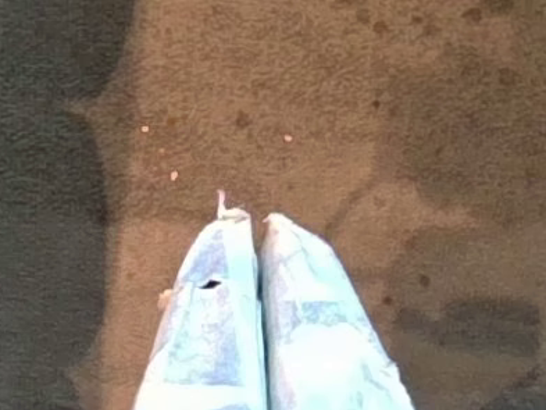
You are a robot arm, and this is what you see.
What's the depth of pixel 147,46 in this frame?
About 493 millimetres from the camera.
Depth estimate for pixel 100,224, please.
I'd estimate 510 millimetres.
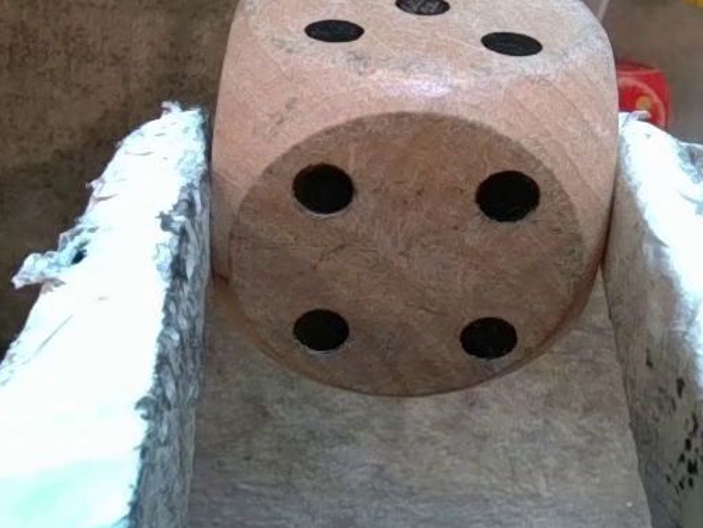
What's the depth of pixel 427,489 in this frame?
About 584 millimetres from the camera.
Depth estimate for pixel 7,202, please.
I'd estimate 514 millimetres.
